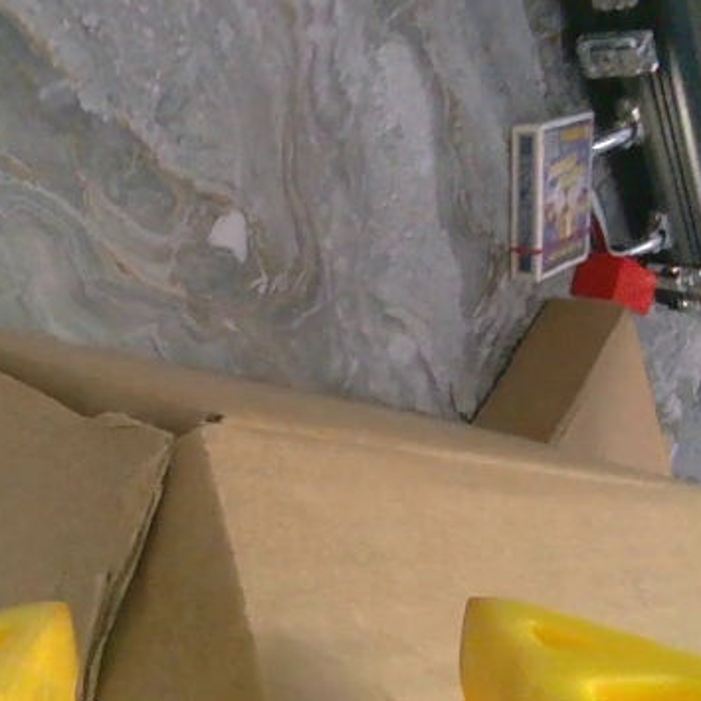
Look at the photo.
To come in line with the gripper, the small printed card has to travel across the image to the left.
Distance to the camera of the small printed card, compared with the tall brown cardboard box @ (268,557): farther.
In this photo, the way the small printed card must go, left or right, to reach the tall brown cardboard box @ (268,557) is left.
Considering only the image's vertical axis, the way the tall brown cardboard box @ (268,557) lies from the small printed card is down.
